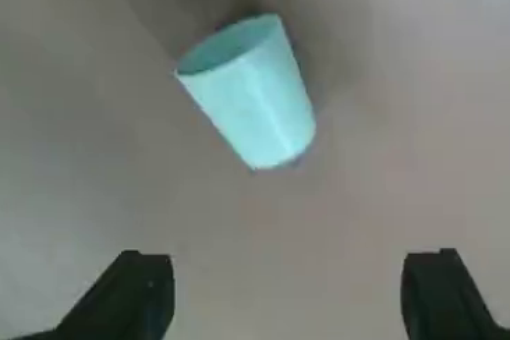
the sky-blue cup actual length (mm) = 101
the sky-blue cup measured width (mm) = 62
